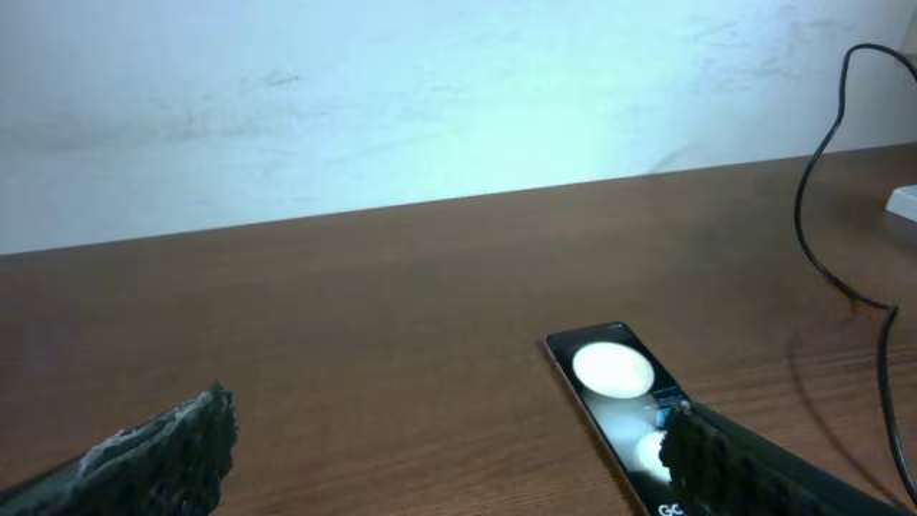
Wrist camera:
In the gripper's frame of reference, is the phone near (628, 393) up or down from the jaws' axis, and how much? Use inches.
down by 5.8
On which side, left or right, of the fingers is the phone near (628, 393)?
right
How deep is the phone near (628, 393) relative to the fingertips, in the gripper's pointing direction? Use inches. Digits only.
6.8
